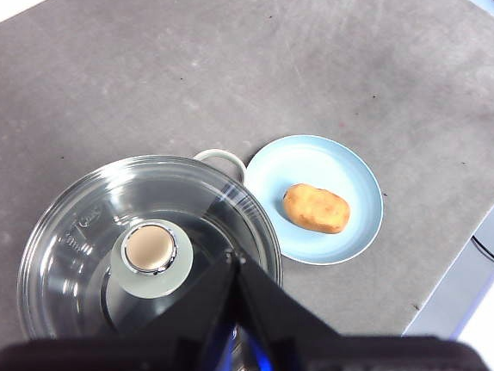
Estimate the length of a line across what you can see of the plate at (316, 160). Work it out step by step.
Actual span ~ 20.2 cm
Edges: (287, 137), (351, 258)
Span in the image = sqrt((351 - 287)**2 + (258 - 137)**2) = 137 px
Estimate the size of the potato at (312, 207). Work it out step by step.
Actual span ~ 8.8 cm
Edges: (283, 199), (347, 218)
Span in the image = sqrt((347 - 283)**2 + (218 - 199)**2) = 67 px
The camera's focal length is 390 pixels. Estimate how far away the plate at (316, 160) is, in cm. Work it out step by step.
Depth = focal length * actual span / span in the image = 390 * 20.2 / 137 = 57.5 cm
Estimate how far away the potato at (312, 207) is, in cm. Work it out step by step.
Depth = focal length * actual span / span in the image = 390 * 8.8 / 67 = 51.2 cm
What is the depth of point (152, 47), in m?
0.682
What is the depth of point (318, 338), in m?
0.057
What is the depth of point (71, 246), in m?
0.402
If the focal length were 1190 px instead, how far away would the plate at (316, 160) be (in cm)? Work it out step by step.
Depth = focal length * actual span / span in the image = 1190 * 20.2 / 137 = 175.5 cm
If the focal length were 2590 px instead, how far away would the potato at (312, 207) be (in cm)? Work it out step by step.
Depth = focal length * actual span / span in the image = 2590 * 8.8 / 67 = 340.2 cm
